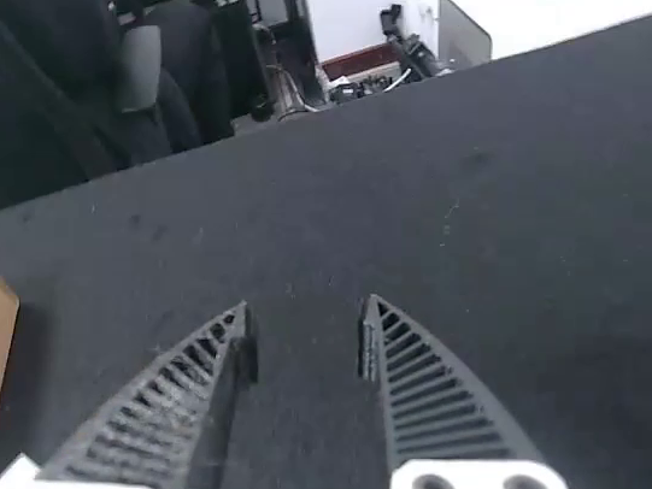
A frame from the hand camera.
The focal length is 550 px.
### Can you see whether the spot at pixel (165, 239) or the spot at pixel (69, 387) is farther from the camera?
The spot at pixel (165, 239)

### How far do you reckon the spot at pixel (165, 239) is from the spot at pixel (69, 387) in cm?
11.0 cm

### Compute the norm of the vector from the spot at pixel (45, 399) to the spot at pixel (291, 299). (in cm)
14.8 cm

